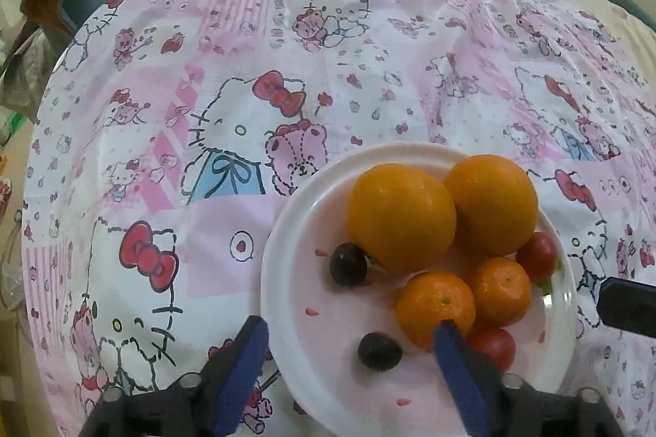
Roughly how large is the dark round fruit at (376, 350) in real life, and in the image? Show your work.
True span ≈ 2.2 cm
Edges: (359, 342), (398, 362)
Span in pixels = √((398 - 359)² + (362 - 342)²) = 44 px
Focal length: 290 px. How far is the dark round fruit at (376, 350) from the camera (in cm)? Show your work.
Depth = focal length · true span / span in pixels = 290 · 2.2 / 44 = 14.5 cm
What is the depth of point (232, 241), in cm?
15.9
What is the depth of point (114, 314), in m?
0.124
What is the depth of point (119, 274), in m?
0.130
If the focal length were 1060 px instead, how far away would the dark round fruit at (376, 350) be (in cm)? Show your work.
Depth = focal length · true span / span in pixels = 1060 · 2.2 / 44 = 53.0 cm
